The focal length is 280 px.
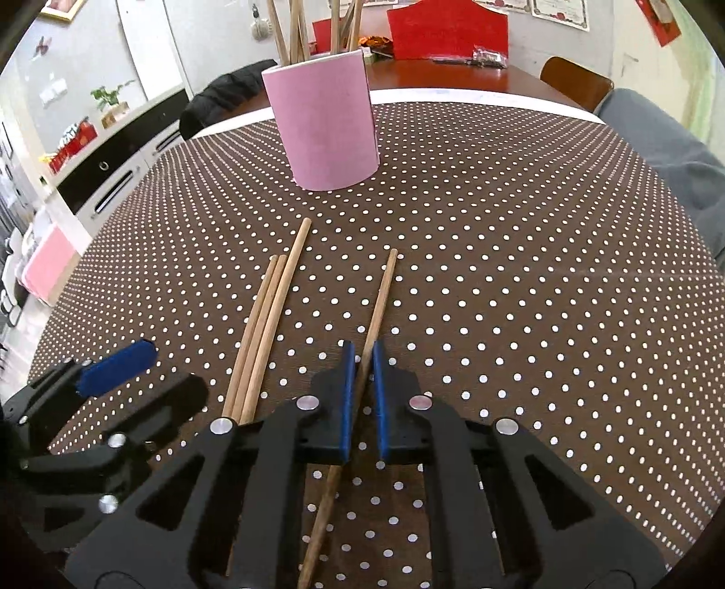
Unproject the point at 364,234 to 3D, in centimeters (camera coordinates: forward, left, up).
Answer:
(18.3, -0.1, 2.9)

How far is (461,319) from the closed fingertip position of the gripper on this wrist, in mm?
51

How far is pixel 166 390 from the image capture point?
8.3cm

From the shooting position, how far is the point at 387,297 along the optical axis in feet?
0.49

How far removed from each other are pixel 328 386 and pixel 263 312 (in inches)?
3.16

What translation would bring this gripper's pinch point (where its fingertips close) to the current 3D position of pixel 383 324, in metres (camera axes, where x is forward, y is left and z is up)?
(0.011, -0.008, 0.013)

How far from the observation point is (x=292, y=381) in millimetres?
127

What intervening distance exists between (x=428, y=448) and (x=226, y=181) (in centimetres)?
31.3

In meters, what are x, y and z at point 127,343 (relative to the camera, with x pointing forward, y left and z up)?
(0.154, 0.184, -0.050)

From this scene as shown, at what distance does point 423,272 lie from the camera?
0.16 m

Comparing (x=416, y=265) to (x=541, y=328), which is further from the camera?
(x=416, y=265)

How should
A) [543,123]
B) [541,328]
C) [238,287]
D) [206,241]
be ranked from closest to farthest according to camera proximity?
[541,328] → [238,287] → [206,241] → [543,123]

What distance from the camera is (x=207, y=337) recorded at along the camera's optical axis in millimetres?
150

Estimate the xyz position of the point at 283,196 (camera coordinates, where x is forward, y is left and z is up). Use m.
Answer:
(0.228, 0.069, 0.071)

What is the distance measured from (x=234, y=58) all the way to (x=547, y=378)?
5.017 ft

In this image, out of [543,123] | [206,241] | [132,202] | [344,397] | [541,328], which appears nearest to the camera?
[344,397]

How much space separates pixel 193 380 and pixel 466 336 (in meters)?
0.13

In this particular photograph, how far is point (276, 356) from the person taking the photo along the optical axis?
137 millimetres

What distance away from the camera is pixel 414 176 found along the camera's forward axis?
220 millimetres

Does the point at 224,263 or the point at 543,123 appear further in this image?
the point at 543,123

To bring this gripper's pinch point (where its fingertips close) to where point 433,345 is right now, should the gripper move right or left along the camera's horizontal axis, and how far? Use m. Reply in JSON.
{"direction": "right", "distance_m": 0.032}

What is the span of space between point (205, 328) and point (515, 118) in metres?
0.42

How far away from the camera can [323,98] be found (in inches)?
6.47

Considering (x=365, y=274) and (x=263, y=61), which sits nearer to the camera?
(x=365, y=274)

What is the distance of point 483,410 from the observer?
105 mm

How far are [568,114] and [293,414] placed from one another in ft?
1.75

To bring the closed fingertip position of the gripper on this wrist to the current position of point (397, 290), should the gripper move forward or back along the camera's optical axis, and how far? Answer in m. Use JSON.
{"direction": "forward", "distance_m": 0.023}
